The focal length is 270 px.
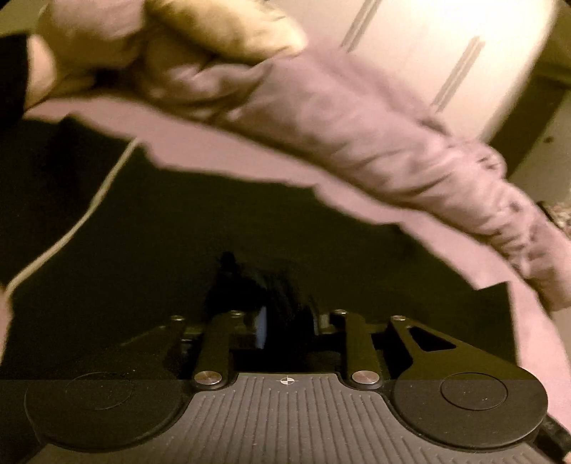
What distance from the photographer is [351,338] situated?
79 mm

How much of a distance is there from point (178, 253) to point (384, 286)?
8.26 inches

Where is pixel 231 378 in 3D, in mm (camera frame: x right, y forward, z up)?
(-14, 61, -37)

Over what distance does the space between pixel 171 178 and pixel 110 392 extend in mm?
235

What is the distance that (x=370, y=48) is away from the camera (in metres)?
1.50

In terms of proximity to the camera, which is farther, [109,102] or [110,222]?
[109,102]

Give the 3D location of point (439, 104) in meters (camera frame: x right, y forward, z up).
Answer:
(1.175, 1.605, 0.999)

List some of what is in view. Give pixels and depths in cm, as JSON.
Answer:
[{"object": "garment", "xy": [178, 228], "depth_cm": 21.4}]

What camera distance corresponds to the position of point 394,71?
1566mm

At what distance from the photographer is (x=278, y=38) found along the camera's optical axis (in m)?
0.36

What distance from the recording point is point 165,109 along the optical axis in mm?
375

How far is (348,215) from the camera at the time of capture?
13.22 inches

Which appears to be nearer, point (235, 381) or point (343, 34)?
point (235, 381)

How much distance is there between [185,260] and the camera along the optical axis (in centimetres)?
19.7

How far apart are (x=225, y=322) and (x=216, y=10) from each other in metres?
0.42

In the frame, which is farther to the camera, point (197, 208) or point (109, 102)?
point (109, 102)

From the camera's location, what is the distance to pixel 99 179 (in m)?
0.20

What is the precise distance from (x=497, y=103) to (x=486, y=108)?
0.402 ft
